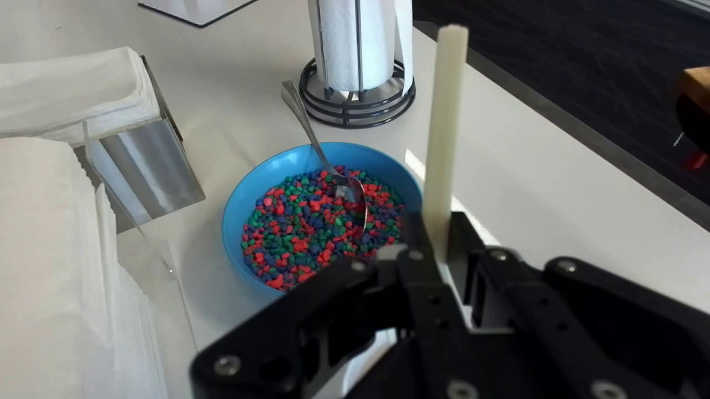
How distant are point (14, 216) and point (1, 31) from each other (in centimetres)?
81.8

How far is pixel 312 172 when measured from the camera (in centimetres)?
42.0

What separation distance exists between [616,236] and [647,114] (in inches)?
67.04

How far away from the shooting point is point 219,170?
1.603 feet

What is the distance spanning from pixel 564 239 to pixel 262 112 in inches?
15.90

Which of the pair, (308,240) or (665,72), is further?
(665,72)

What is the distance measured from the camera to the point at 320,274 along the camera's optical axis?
4.59 inches

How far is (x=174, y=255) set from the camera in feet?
1.347

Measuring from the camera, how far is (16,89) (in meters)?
0.384

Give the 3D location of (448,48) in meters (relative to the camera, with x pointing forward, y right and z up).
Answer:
(0.145, 0.032, 0.054)

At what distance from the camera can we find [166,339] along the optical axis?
35.0 centimetres

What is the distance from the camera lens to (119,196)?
407 mm

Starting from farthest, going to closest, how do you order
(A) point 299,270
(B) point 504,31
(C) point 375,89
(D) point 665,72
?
(B) point 504,31 > (D) point 665,72 > (C) point 375,89 > (A) point 299,270

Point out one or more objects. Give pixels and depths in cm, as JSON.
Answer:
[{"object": "metal spoon", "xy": [304, 118], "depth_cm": 41.6}, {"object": "white spoon", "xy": [446, 111], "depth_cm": 14.8}]

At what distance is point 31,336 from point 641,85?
7.463 ft

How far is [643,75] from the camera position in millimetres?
1889

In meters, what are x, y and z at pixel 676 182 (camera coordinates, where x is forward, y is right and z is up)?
(1.566, 1.224, 0.071)

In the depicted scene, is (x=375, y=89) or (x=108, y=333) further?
(x=375, y=89)
